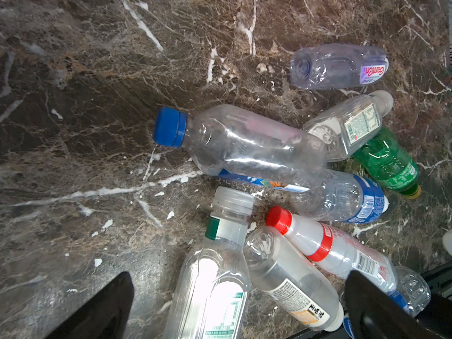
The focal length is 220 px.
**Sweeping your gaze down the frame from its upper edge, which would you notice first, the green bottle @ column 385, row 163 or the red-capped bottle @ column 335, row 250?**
The green bottle.

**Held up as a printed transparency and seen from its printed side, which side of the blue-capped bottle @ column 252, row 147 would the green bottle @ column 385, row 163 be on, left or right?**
Right.

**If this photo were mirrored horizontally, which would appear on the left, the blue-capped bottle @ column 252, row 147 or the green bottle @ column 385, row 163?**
The green bottle.

